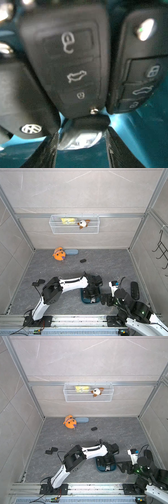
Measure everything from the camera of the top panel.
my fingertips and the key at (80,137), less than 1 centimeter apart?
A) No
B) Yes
A

